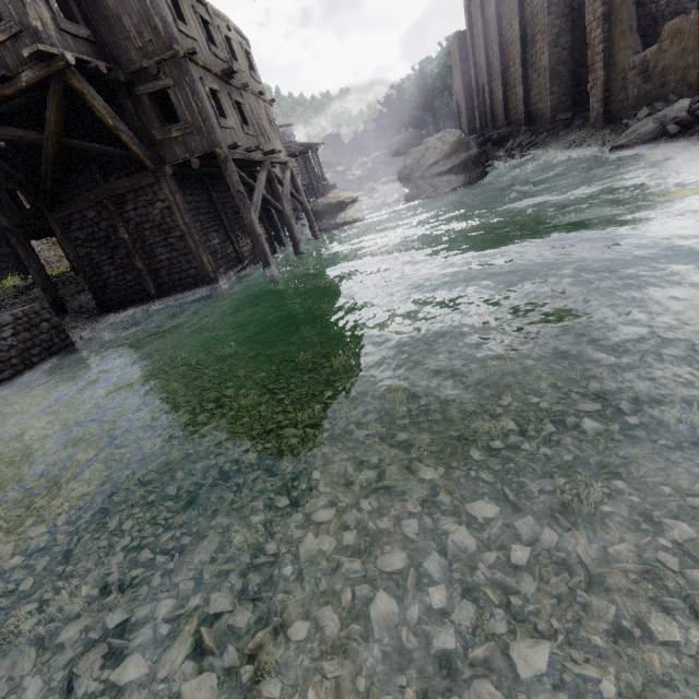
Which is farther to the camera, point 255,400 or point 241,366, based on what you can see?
point 241,366

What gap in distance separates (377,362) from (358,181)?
5815 cm

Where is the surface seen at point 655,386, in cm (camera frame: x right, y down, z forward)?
(332, 40, 379)

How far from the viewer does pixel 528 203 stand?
521 inches

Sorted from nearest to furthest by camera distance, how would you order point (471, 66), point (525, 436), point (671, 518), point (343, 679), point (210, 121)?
point (343, 679)
point (671, 518)
point (525, 436)
point (210, 121)
point (471, 66)

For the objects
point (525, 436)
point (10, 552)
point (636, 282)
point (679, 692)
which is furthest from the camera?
point (636, 282)

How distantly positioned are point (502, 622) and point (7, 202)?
75.2 feet

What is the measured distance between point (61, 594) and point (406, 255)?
11355mm

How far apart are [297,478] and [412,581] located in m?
1.74

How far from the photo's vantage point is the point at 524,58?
83.0 feet

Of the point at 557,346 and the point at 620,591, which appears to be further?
the point at 557,346

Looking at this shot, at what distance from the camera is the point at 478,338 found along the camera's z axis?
570 centimetres

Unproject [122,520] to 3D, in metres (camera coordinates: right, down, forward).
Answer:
(-2.67, 2.01, 4.12)

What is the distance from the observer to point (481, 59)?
3503cm

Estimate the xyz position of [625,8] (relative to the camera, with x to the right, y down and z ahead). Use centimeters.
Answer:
(1256, -1555, 1592)

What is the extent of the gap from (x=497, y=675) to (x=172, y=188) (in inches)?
574

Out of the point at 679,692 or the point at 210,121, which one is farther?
the point at 210,121

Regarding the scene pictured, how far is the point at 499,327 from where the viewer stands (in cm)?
587

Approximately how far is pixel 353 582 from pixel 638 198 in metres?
11.8

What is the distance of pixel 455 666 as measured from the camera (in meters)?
2.21

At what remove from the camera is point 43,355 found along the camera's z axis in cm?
988

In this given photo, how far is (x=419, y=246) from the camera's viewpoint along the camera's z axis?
12602 millimetres

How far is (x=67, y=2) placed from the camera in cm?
995
